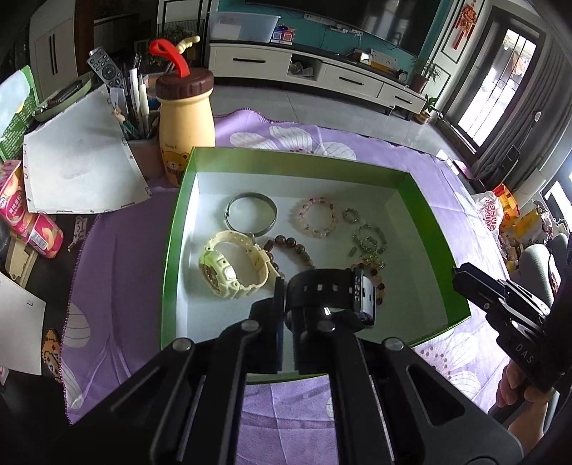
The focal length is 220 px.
- Find the depth of the pen cup at (139,118).
- Approximately 0.212 m.
- Find the depth of the white floor at (404,262).
- Approximately 0.261 m.
- Find the depth of the cream bear bottle at (186,118).
- Approximately 0.186 m.
- Find the depth of the black watch at (333,290).
- Approximately 0.089 m.
- Find the depth of the surface at (292,315).
- Approximately 0.095 m.
- Find the depth of the surface at (146,390).
- Approximately 0.042 m.
